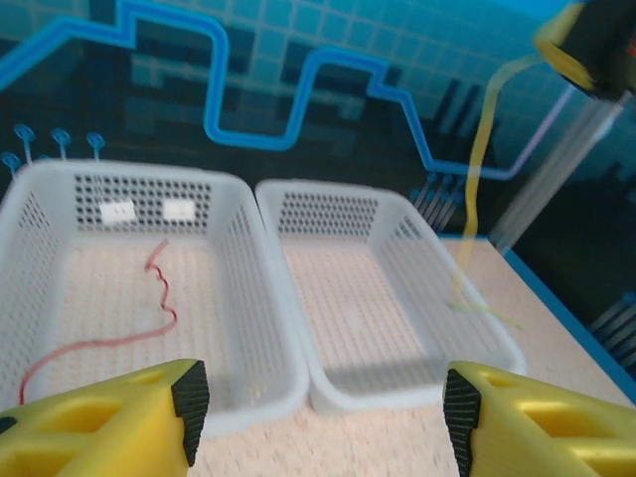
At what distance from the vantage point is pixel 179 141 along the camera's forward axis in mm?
515

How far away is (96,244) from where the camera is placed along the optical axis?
0.504 meters

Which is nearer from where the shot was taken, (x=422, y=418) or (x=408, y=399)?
(x=408, y=399)

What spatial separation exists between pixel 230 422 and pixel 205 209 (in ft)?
1.072

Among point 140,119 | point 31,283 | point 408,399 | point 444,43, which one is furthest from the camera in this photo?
point 444,43

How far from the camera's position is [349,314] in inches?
21.54

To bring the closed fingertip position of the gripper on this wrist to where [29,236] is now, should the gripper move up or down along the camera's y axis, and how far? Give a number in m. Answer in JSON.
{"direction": "up", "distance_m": 0.036}

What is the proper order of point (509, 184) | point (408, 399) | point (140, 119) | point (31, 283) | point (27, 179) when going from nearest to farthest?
1. point (408, 399)
2. point (31, 283)
3. point (27, 179)
4. point (140, 119)
5. point (509, 184)

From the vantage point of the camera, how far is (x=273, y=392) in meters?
0.352

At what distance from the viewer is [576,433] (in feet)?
0.220

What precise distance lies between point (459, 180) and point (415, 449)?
1.595 feet

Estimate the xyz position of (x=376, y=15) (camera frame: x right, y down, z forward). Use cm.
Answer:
(7.4, -28.3, 48.8)

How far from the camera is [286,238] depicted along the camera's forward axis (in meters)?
0.619

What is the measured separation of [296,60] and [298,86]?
3.5 cm

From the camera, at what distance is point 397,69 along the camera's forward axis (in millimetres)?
545

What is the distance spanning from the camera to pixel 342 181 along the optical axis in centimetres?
64.6

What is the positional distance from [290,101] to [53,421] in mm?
513

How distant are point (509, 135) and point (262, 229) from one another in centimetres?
49.9

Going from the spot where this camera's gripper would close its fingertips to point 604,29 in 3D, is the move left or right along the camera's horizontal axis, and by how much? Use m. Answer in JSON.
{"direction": "right", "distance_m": 0.197}

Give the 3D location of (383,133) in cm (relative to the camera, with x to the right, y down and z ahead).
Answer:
(10.3, -16.4, 61.0)

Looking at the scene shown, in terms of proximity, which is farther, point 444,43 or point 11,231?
point 444,43

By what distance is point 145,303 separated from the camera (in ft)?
1.515

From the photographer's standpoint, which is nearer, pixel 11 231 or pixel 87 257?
pixel 11 231

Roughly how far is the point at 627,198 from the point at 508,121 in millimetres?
243

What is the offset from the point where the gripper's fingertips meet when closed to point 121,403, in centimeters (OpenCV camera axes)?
(-3.7, -0.4, -2.4)

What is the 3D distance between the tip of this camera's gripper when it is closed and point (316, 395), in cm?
35.0

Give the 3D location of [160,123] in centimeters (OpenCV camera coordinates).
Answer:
(-20.1, -14.6, 49.2)
